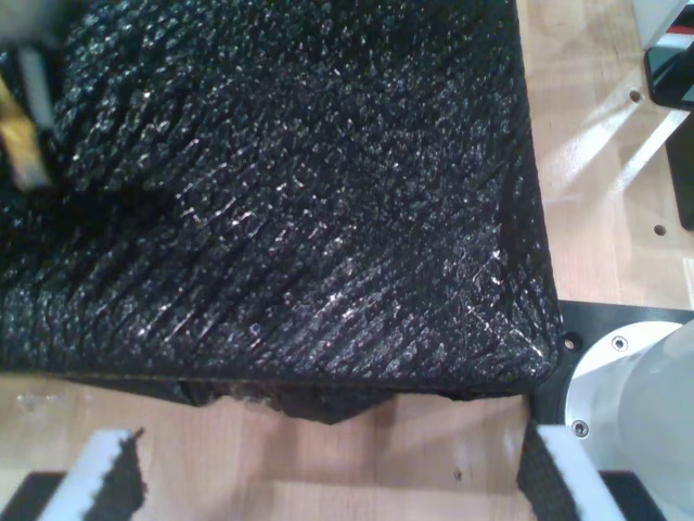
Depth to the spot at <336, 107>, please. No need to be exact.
31 cm or so.
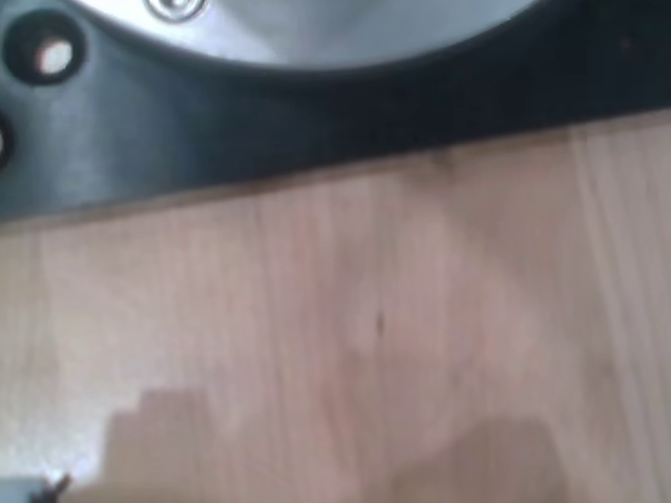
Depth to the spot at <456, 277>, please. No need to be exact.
17 cm or so.
